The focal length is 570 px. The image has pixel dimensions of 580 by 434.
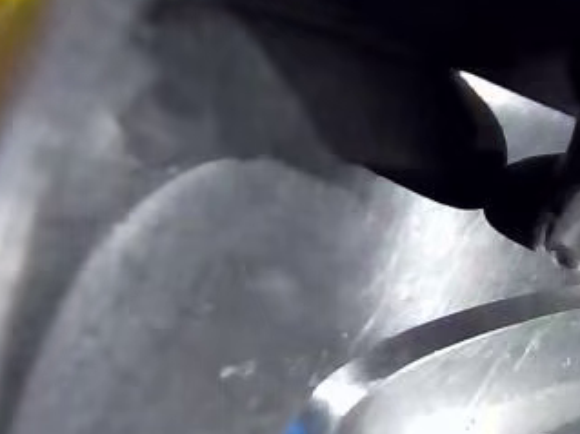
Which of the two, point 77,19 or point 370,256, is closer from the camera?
point 77,19

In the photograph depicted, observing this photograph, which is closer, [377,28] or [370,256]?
[377,28]

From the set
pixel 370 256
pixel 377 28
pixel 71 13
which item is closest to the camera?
pixel 71 13

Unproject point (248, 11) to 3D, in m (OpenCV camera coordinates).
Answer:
(-0.005, -0.026, 0.077)

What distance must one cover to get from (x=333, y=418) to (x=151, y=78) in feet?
0.29

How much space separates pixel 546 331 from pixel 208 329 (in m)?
0.10

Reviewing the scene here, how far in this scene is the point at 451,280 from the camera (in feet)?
0.41

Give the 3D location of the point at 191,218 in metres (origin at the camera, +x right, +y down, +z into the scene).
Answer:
(-0.016, 0.001, 0.097)

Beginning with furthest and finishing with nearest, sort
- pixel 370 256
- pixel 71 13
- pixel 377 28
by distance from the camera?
pixel 370 256 → pixel 377 28 → pixel 71 13

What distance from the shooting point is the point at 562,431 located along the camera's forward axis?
0.16m

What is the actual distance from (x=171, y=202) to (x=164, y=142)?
1.8cm

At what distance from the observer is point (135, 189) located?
9.5cm

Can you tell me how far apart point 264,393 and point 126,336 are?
30 millimetres

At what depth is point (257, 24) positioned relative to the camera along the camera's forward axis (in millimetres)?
80

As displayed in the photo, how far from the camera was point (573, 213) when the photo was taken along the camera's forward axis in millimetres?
90

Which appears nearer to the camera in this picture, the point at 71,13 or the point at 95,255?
the point at 71,13

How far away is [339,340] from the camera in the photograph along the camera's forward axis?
11.6 cm

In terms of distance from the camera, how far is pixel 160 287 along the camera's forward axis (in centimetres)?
10.1

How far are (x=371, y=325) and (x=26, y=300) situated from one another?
0.212 ft

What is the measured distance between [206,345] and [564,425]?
0.13 meters

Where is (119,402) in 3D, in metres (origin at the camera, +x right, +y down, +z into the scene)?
(-0.028, 0.031, 0.096)

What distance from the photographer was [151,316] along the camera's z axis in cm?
10.0

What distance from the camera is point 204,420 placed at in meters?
0.10
